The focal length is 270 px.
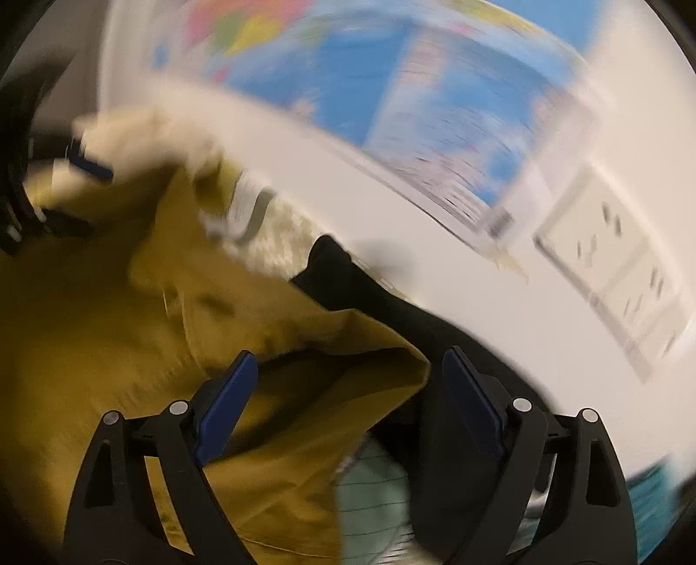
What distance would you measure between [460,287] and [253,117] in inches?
12.59

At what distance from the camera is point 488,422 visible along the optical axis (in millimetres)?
66

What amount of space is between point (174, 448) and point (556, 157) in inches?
9.96

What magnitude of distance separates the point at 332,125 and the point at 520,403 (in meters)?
0.270

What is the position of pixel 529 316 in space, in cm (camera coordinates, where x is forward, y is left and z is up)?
(21.4, -17.0, -3.1)

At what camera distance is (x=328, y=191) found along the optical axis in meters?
0.279

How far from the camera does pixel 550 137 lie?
13.1 centimetres

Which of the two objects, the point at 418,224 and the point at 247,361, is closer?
the point at 247,361

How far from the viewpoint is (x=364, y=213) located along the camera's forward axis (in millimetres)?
270

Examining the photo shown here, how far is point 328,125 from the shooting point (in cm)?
23.9

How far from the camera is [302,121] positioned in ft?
0.822

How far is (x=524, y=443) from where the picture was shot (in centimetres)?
5.0

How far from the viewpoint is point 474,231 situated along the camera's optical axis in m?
0.215

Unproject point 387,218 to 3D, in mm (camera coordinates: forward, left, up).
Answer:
(260, -36, 65)

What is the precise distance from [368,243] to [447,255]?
0.282ft

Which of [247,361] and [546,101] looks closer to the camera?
[247,361]

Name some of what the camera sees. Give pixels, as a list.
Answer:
- garment (109, 326)
- pale green striped cloth (374, 491)
- black cloth (392, 313)

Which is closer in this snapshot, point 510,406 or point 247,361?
point 510,406
